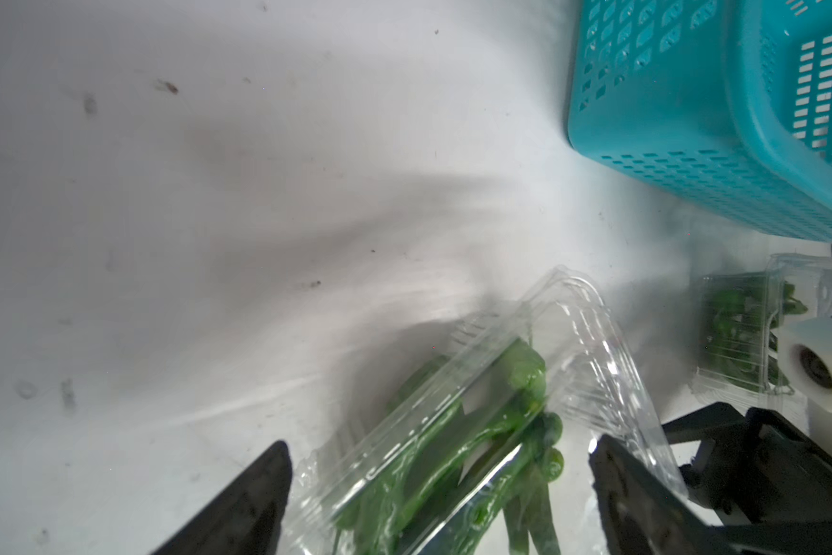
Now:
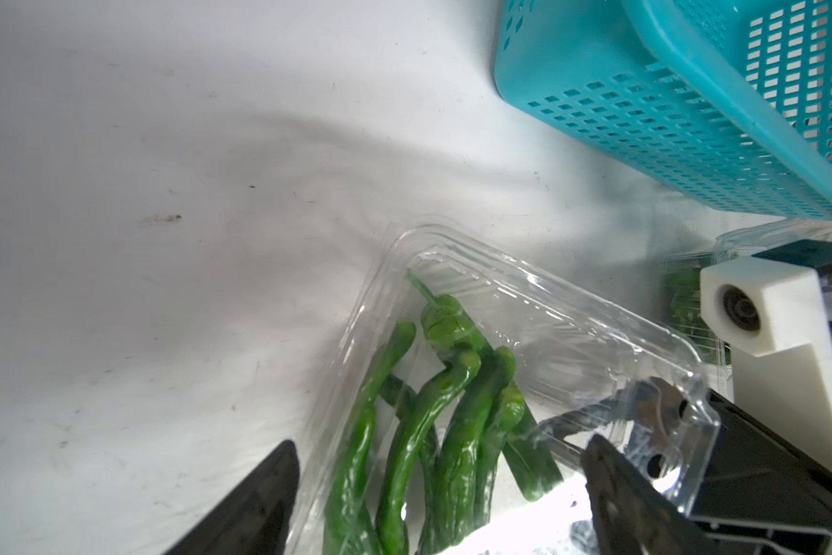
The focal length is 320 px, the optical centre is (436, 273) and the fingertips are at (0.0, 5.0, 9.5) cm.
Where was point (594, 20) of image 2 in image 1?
[688, 112]
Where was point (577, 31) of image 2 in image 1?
[669, 116]
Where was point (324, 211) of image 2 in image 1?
[429, 267]
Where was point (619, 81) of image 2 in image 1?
[702, 153]
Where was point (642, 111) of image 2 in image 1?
[716, 171]
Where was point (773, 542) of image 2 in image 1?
out of view
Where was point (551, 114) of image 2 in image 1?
[620, 164]
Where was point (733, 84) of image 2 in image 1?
[820, 173]
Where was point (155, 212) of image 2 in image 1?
[301, 280]
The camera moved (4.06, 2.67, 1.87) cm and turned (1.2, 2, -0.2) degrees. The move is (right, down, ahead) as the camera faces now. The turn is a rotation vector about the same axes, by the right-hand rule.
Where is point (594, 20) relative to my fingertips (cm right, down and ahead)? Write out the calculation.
Match in image 1: (688, 112)
Lens distortion: small
With the camera's turn undone = (688, 112) rotated by (-1.2, -2, 0.2) degrees = (669, 125)
Shift in y = 125 − 20 = 105 px
Pixels from centre = 125 − 273 = -148 px
Depth = (focal length × move down − pixels from centre × move ahead) / shift = (320 × 2.67 − (-148) × 1.87) / 105 = (854.4 − (-276.76)) / 105 = 1131.16 / 105 = 10.8 cm
Right of the camera ≈ 5.3 cm
Down from the camera ≈ -8.0 cm
Offset = (right, down, depth) − fingertips = (5.3, -8.0, 10.8) − (0.0, 5.0, 9.5) = (5.3, -13.0, 1.3) cm
Is that point where the fingertips would close? no
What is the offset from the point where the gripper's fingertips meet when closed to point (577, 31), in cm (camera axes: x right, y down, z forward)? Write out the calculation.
Match in image 1: (669, 116)
Lens distortion: small
With the camera's turn undone = (669, 116) rotated by (-1.2, -2, 0.2) degrees = (651, 129)
Shift in y = 129 − 31 = 98 px
Pixels from centre = 129 − 273 = -144 px
Depth = (focal length × move down − pixels from centre × move ahead) / shift = (320 × 2.67 − (-144) × 1.87) / 98 = (854.4 − (-269.28)) / 98 = 1123.68 / 98 = 11.5 cm
Right of the camera ≈ 5.0 cm
Down from the camera ≈ -8.2 cm
Offset = (right, down, depth) − fingertips = (5.0, -8.2, 11.5) − (0.0, 5.0, 9.5) = (5.0, -13.2, 2.0) cm
Is that point where the fingertips would close? no
